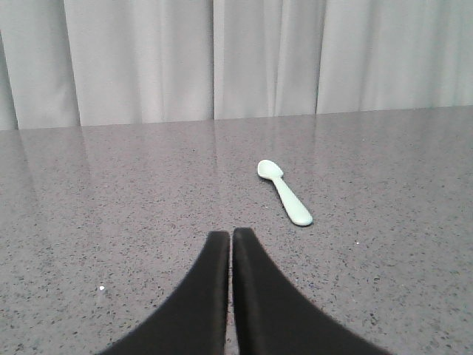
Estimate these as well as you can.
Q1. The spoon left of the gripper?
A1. No

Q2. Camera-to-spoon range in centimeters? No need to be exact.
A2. 48

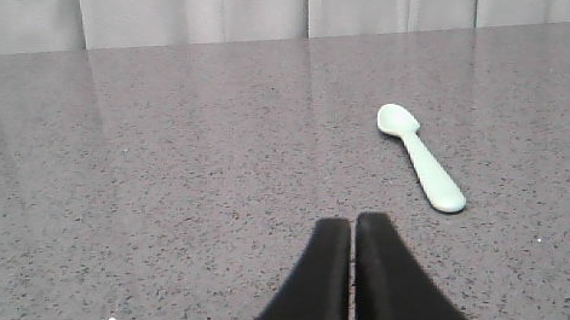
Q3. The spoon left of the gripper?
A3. No

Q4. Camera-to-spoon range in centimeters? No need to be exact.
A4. 47

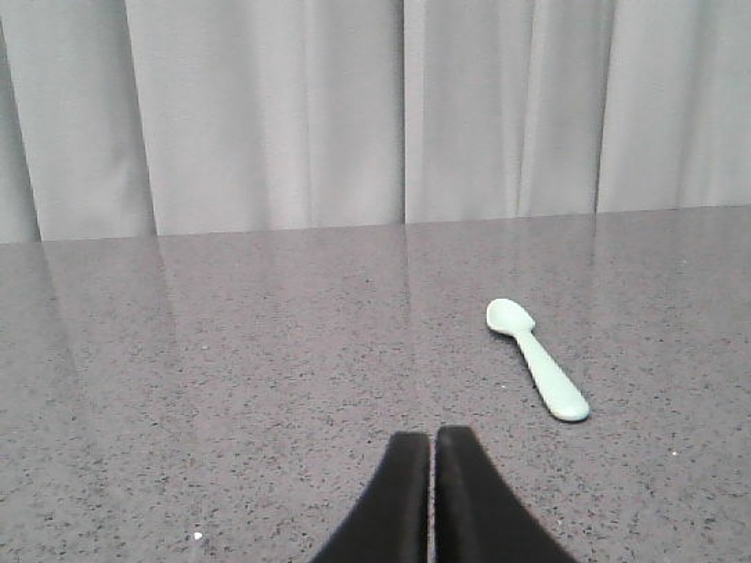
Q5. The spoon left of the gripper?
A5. No

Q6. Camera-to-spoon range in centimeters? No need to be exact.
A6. 48

